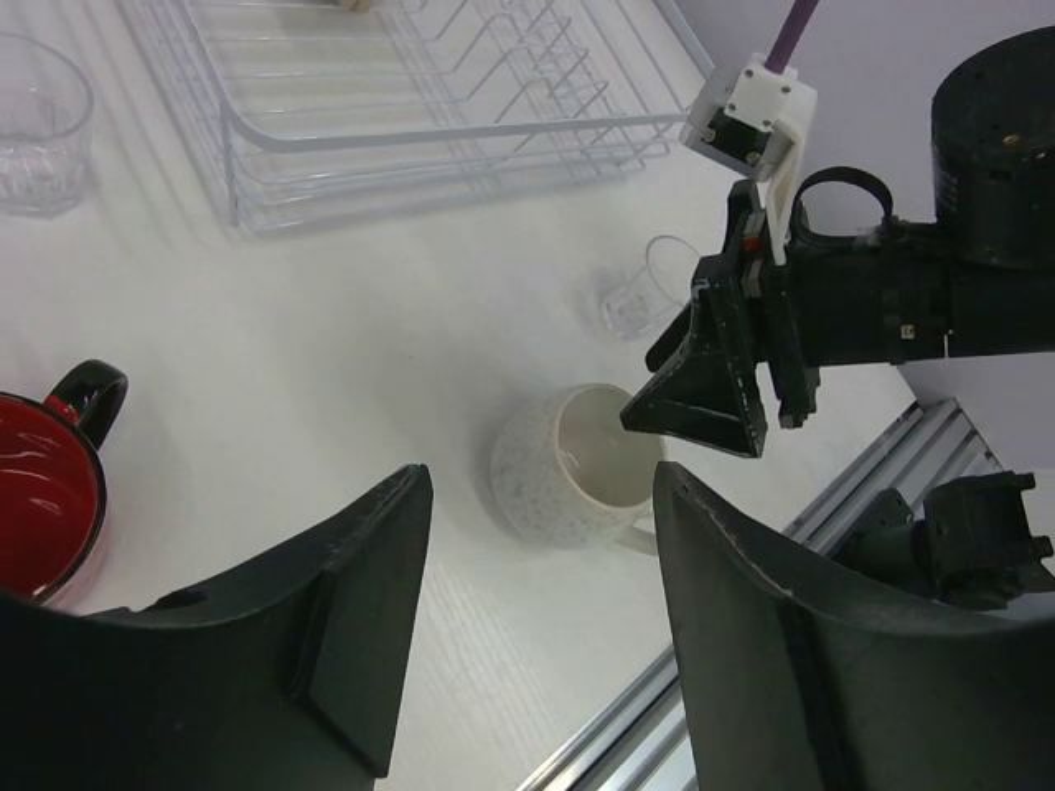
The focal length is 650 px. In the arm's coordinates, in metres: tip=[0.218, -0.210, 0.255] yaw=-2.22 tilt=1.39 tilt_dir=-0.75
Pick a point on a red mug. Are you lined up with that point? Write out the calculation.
Red mug: pixel (53, 485)
Going straight down, the gripper lands at: (327, 624)
Error right in the picture ≈ -0.135 m
Error up in the picture ≈ 0.048 m
Picture right, in the arm's axes = (cos(yaw), sin(yaw)) = (cos(-2.22), sin(-2.22)) = (-0.605, -0.797)
Picture up, in the arm's axes = (-sin(yaw), cos(yaw)) = (0.797, -0.605)
Move = error right × picture right + error up × picture up = -0.135 × (-0.605, -0.797) + 0.048 × (0.797, -0.605) = (0.120, 0.079) m
Target = tip + move = (0.218, -0.210) + (0.120, 0.079) = (0.338, -0.131) m
Distance to move = √(0.120² + 0.079²) = 0.144 m
Lined up (within 0.02 m)? 0.144 ≥ 0.02, so no
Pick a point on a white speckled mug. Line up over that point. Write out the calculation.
White speckled mug: pixel (599, 478)
Going straight down, the gripper lands at: (327, 624)
Error right in the picture ≈ 0.144 m
Error up in the picture ≈ 0.093 m
Picture right, in the arm's axes = (cos(yaw), sin(yaw)) = (cos(-2.22), sin(-2.22)) = (-0.605, -0.797)
Picture up, in the arm's axes = (-sin(yaw), cos(yaw)) = (0.797, -0.605)
Move = error right × picture right + error up × picture up = 0.144 × (-0.605, -0.797) + 0.093 × (0.797, -0.605) = (-0.013, -0.171) m
Target = tip + move = (0.218, -0.210) + (-0.013, -0.171) = (0.205, -0.381) m
Distance to move = √((-0.013)² + (-0.171)²) = 0.171 m
Lined up to begin with (within 0.02 m)? 0.171 ≥ 0.02, so no
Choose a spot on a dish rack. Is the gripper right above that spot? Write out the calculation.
Dish rack: pixel (317, 111)
Going straight down, the gripper lands at: (327, 624)
Error right in the picture ≈ -0.066 m
Error up in the picture ≈ 0.344 m
Picture right, in the arm's axes = (cos(yaw), sin(yaw)) = (cos(-2.22), sin(-2.22)) = (-0.605, -0.797)
Picture up, in the arm's axes = (-sin(yaw), cos(yaw)) = (0.797, -0.605)
Move = error right × picture right + error up × picture up = -0.066 × (-0.605, -0.797) + 0.344 × (0.797, -0.605) = (0.314, -0.156) m
Target = tip + move = (0.218, -0.210) + (0.314, -0.156) = (0.532, -0.366) m
Distance to move = √(0.314² + (-0.156)²) = 0.351 m
Lined up (within 0.02 m)? 0.351 ≥ 0.02, so no
